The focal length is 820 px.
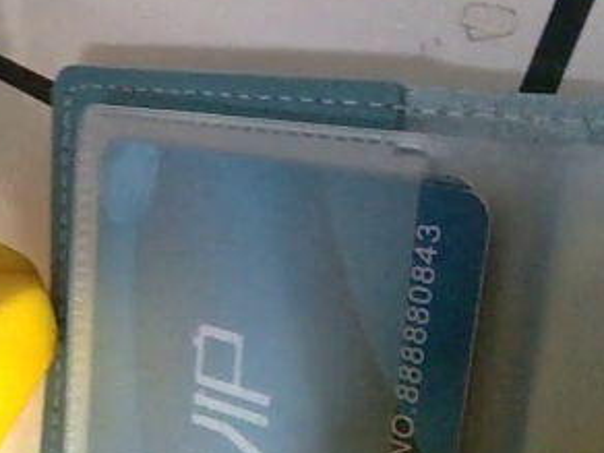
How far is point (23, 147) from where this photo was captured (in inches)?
5.30

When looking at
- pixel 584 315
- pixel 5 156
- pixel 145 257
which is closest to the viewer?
pixel 584 315

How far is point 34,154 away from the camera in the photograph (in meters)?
0.133

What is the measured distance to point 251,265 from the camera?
10.2 centimetres

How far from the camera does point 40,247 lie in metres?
0.134

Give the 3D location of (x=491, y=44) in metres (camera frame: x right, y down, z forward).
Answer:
(0.021, -0.020, 0.091)

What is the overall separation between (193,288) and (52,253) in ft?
0.106

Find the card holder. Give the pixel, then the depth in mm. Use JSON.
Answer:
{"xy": [224, 96], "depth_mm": 108}

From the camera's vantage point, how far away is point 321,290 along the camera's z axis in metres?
0.096

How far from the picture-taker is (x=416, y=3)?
0.313 ft

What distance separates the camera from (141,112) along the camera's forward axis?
4.47 inches

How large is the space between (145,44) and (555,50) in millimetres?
59

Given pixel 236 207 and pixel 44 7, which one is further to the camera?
pixel 44 7

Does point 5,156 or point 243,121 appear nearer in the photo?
point 243,121

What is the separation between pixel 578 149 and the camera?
8.6 centimetres

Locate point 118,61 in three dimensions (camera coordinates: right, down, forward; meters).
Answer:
(-0.027, -0.025, 0.121)

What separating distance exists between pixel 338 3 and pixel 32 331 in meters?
0.062

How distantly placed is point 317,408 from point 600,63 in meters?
0.049
